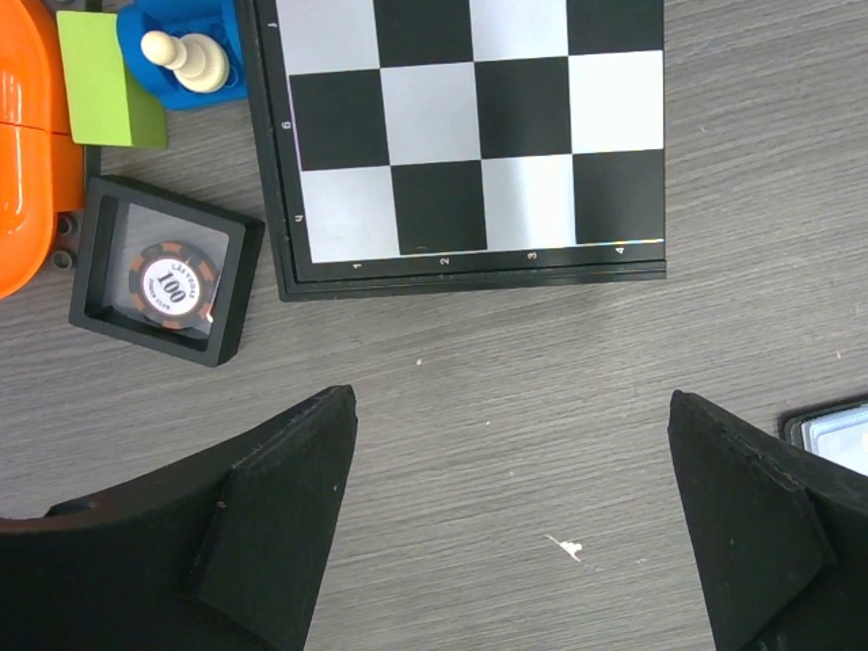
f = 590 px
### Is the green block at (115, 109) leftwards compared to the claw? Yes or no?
yes

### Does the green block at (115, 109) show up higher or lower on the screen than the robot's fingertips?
The green block at (115, 109) is higher in the photo.

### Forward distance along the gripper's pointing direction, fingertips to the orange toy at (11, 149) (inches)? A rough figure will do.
Around 5 inches forward.

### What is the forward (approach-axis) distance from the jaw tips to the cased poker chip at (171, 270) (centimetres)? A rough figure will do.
Around 11 centimetres to go.

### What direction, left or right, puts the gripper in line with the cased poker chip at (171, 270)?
Easy: left.

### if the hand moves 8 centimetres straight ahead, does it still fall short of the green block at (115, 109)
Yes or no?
yes

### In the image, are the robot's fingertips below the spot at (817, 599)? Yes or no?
No.

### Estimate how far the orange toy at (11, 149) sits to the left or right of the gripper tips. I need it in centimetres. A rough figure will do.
21 centimetres to the left or so.

